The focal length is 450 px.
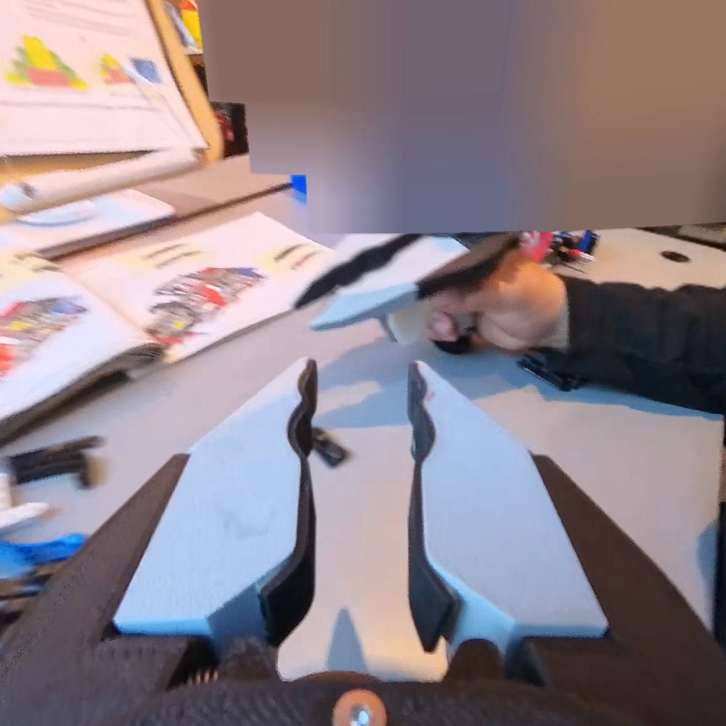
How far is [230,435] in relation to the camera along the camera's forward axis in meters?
0.098

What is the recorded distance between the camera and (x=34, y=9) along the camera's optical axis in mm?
436

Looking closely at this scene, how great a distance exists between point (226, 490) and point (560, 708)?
0.062 metres

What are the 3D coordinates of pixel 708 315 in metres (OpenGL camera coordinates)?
(0.244, 0.030, -0.322)

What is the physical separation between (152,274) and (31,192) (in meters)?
0.108

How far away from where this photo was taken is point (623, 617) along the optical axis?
0.060m

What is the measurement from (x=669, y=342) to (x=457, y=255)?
17.6 cm

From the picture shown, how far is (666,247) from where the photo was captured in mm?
613

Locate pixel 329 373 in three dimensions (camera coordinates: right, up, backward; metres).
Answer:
(-0.026, -0.011, -0.344)

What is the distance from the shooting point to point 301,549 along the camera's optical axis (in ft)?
0.232

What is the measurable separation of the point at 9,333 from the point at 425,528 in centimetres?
35.9

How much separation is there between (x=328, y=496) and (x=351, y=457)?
0.107 ft

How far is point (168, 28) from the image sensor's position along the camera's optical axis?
1.801 ft

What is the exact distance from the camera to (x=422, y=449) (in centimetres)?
10.3

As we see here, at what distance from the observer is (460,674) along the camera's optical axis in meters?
0.053

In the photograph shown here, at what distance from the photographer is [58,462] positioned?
0.810 ft

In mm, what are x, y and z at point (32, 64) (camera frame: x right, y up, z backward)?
(-292, 258, -425)
